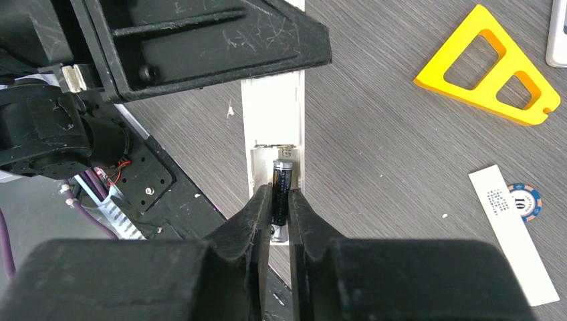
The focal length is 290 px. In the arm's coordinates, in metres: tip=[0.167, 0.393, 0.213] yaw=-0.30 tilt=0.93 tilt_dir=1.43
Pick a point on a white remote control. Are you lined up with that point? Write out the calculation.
White remote control: pixel (273, 114)
Going straight down, the gripper lands at: (279, 194)
Error right in the picture ≈ 0.001 m
Error up in the picture ≈ 0.039 m
Picture right, in the arm's axes = (cos(yaw), sin(yaw)) = (cos(-0.30), sin(-0.30)) = (0.955, -0.296)
Picture up, in the arm's axes = (-sin(yaw), cos(yaw)) = (0.296, 0.955)
Move = error right × picture right + error up × picture up = 0.001 × (0.955, -0.296) + 0.039 × (0.296, 0.955) = (0.012, 0.037) m
Goal = tip + move = (0.167, 0.393) + (0.012, 0.037) = (0.179, 0.430) m
Length of the move = √(0.012² + 0.037²) = 0.039 m
Lined up (within 0.02 m)? 0.039 ≥ 0.02, so no
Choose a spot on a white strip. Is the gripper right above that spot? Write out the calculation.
White strip: pixel (511, 231)
Going straight down, the gripper lands at: (279, 194)
Error right in the picture ≈ 0.206 m
Error up in the picture ≈ -0.049 m
Picture right, in the arm's axes = (cos(yaw), sin(yaw)) = (cos(-0.30), sin(-0.30)) = (0.955, -0.296)
Picture up, in the arm's axes = (-sin(yaw), cos(yaw)) = (0.296, 0.955)
Move = error right × picture right + error up × picture up = 0.206 × (0.955, -0.296) + (-0.049) × (0.296, 0.955) = (0.182, -0.108) m
Goal = tip + move = (0.167, 0.393) + (0.182, -0.108) = (0.349, 0.285) m
Length of the move = √(0.182² + (-0.108)²) = 0.212 m
Lined up (within 0.02 m)? 0.212 ≥ 0.02, so no
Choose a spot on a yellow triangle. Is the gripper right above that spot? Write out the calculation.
Yellow triangle: pixel (488, 67)
Going straight down, the gripper lands at: (279, 194)
Error right in the picture ≈ 0.184 m
Error up in the picture ≈ 0.126 m
Picture right, in the arm's axes = (cos(yaw), sin(yaw)) = (cos(-0.30), sin(-0.30)) = (0.955, -0.296)
Picture up, in the arm's axes = (-sin(yaw), cos(yaw)) = (0.296, 0.955)
Move = error right × picture right + error up × picture up = 0.184 × (0.955, -0.296) + 0.126 × (0.296, 0.955) = (0.213, 0.066) m
Goal = tip + move = (0.167, 0.393) + (0.213, 0.066) = (0.380, 0.459) m
Length of the move = √(0.213² + 0.066²) = 0.223 m
Lined up (within 0.02 m)? 0.223 ≥ 0.02, so no
